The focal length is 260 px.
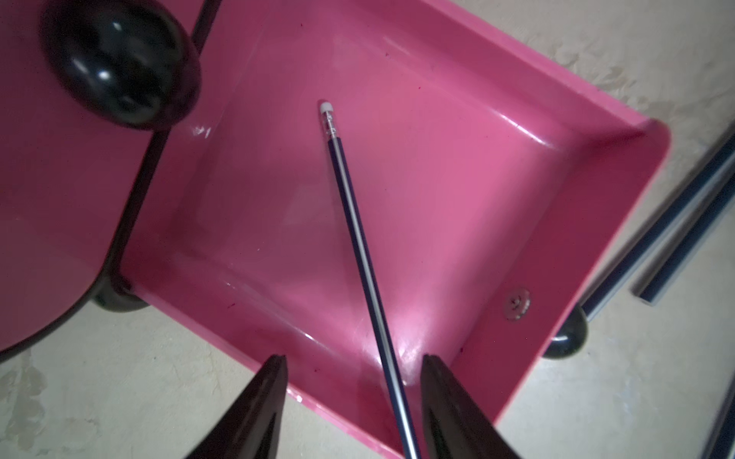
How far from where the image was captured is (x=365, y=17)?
5.27 inches

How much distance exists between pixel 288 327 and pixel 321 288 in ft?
0.092

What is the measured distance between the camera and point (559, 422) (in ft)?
0.466

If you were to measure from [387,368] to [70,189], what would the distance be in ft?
0.414

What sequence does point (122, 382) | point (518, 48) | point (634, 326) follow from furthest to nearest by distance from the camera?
1. point (122, 382)
2. point (634, 326)
3. point (518, 48)

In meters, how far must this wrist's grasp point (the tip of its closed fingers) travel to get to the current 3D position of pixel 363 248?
0.051

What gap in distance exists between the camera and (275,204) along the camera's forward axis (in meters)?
0.146

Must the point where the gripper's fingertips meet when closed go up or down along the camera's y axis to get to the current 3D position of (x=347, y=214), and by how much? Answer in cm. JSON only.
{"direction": "up", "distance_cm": 5.5}

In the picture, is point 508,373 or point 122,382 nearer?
point 508,373

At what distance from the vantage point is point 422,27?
0.393 feet

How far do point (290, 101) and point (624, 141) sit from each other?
15.9 cm

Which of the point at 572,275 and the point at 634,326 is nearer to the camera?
the point at 572,275

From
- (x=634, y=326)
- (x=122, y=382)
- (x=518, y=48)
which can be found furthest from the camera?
(x=122, y=382)

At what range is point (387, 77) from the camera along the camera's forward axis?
14.0 centimetres

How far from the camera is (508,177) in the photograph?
0.139 m

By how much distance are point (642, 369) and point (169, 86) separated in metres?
0.237

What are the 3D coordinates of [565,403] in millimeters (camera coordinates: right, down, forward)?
(114, 93, 141)

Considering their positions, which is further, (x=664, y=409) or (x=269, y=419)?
(x=664, y=409)

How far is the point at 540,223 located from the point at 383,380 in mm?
117

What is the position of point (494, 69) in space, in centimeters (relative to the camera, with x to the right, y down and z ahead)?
(6.2, -6.7, 11.8)

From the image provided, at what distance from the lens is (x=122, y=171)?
8.7 cm

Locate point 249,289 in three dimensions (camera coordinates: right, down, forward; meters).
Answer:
(-0.064, 0.035, 0.148)

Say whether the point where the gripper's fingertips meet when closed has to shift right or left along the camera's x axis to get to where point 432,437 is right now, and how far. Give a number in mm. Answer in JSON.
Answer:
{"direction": "right", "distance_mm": 24}

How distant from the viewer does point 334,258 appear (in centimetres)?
14.6

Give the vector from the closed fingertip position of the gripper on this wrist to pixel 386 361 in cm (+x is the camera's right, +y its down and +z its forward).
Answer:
(1.2, 0.7, 2.0)

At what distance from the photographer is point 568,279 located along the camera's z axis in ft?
0.338
